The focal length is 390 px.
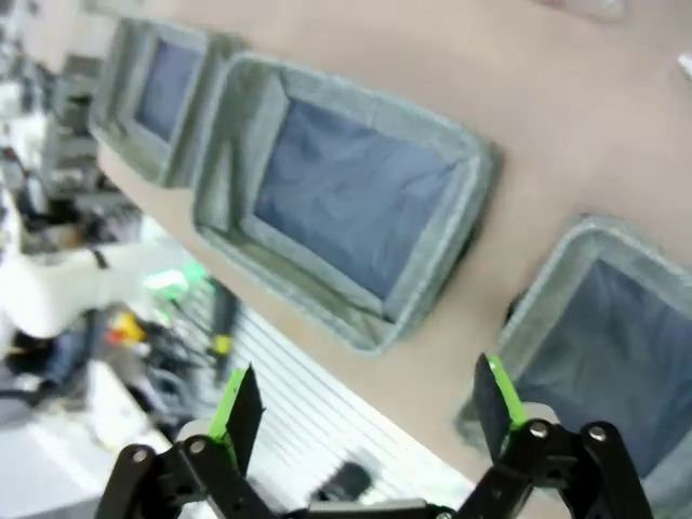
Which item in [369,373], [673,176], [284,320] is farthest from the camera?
[284,320]

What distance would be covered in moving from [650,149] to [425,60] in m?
0.234

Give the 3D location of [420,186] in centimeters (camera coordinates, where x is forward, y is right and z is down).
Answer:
(37.6, 7.4, -8.3)

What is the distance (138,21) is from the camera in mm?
499

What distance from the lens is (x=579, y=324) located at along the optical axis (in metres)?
0.315

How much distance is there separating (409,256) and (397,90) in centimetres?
17.2

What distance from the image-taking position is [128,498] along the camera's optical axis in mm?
72

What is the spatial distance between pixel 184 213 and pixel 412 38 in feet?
1.367

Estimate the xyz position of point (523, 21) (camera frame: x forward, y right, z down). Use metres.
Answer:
(0.294, 0.170, -0.237)

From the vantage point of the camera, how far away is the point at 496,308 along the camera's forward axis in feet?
1.190

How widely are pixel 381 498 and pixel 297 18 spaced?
786mm

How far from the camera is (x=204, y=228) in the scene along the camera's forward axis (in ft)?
1.489

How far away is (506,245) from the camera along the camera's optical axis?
34.8 cm

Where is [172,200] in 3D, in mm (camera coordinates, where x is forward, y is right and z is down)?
(590, -276, -114)

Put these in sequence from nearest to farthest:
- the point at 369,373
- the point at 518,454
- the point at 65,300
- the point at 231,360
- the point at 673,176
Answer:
1. the point at 518,454
2. the point at 673,176
3. the point at 369,373
4. the point at 65,300
5. the point at 231,360

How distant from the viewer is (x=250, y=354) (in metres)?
0.765

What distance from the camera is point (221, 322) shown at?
74.7cm

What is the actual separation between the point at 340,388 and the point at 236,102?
48.3cm

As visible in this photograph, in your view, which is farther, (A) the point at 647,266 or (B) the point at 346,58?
(B) the point at 346,58

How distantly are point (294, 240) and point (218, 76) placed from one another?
9.12 inches

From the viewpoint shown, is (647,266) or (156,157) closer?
(647,266)

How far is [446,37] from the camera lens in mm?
338
